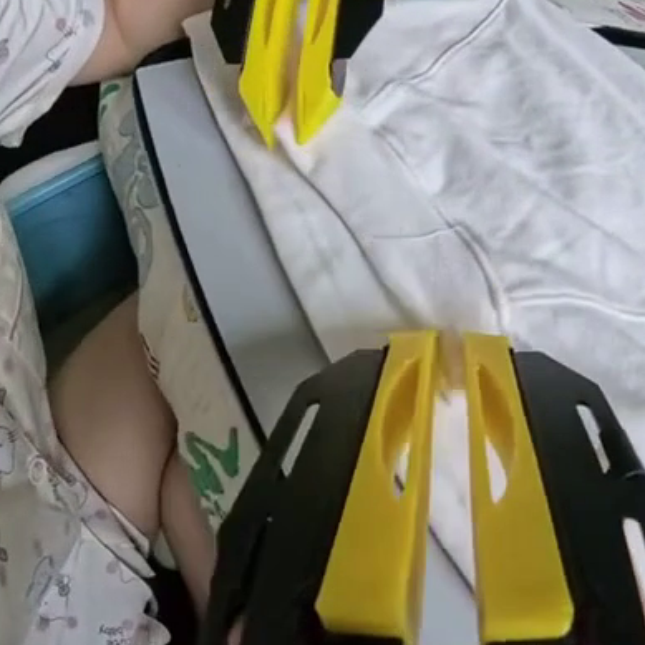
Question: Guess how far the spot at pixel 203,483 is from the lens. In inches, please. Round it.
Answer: 13 inches

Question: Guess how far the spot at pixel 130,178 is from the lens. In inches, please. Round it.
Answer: 18 inches

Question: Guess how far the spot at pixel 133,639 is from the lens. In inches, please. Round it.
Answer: 18 inches

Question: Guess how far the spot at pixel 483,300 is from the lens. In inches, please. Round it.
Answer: 9 inches

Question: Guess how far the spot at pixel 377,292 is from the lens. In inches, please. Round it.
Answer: 9 inches

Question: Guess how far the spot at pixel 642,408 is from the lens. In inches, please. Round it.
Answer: 8 inches

